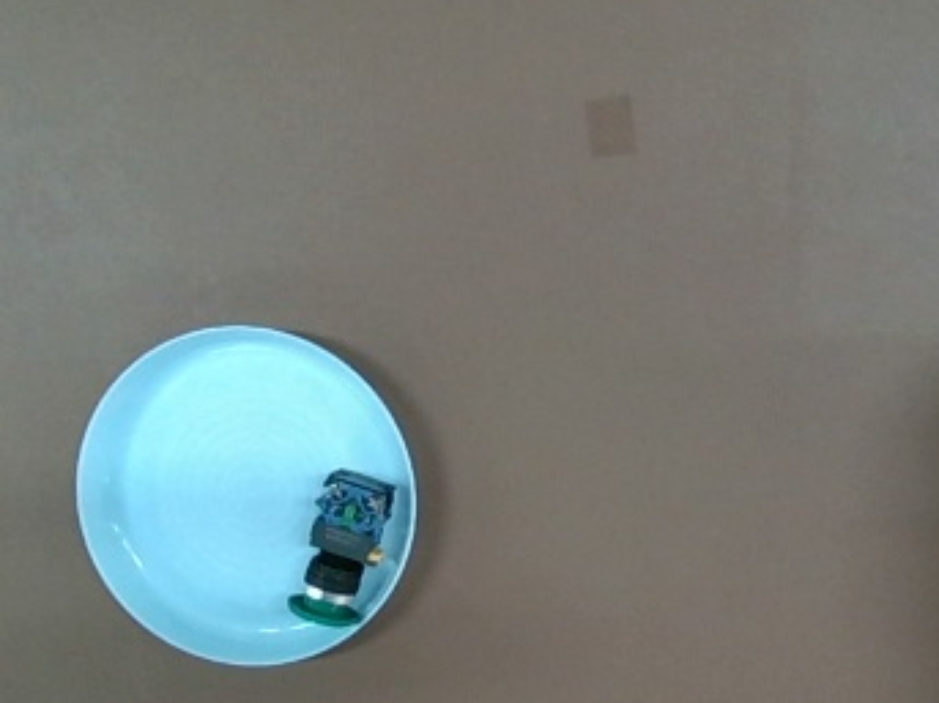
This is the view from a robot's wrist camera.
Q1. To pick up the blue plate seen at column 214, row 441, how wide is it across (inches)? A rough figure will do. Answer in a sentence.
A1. Side to side, the width of the blue plate seen at column 214, row 441 is about 7 in.

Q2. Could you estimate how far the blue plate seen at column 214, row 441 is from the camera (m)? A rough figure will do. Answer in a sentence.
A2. The blue plate seen at column 214, row 441 has a depth from the camera of 0.58 m.

